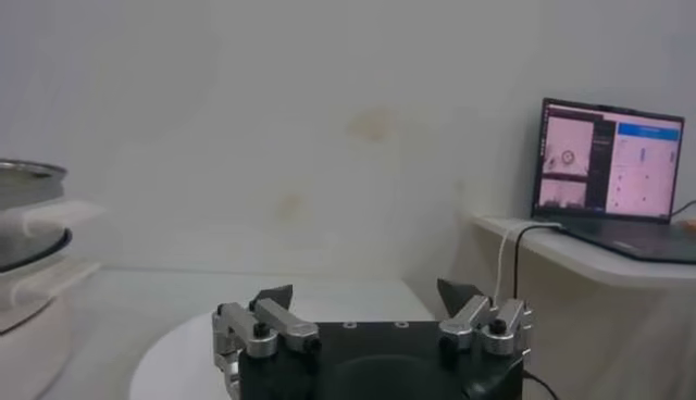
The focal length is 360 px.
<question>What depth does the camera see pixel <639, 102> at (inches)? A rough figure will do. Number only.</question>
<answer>32</answer>
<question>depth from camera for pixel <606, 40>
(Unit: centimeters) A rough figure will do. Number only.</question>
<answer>78</answer>
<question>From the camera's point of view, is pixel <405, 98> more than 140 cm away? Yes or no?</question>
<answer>No.</answer>
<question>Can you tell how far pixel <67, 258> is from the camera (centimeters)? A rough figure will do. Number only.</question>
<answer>37</answer>
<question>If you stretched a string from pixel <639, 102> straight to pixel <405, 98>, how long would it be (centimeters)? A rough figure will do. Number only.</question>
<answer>56</answer>
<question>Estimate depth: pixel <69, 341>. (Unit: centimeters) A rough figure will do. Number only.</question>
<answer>41</answer>
